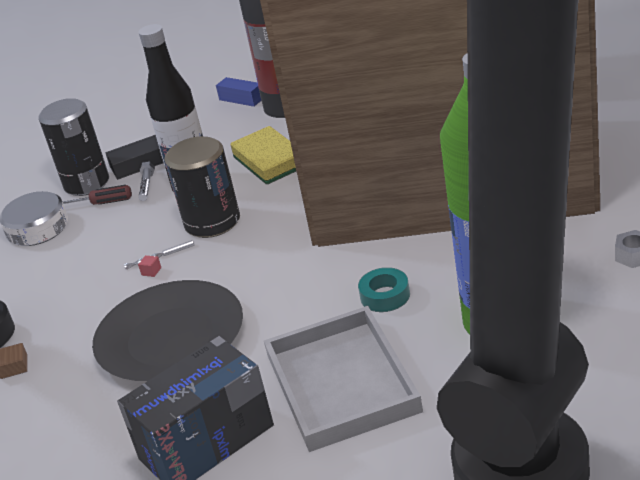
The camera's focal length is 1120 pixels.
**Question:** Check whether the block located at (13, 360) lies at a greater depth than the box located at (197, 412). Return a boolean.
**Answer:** true

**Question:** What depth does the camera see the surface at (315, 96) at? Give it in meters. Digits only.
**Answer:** 1.24

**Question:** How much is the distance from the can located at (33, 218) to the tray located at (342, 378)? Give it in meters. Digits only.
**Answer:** 0.53

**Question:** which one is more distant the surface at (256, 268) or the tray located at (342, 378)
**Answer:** surface at (256, 268)

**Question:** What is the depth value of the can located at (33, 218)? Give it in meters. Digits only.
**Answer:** 1.46

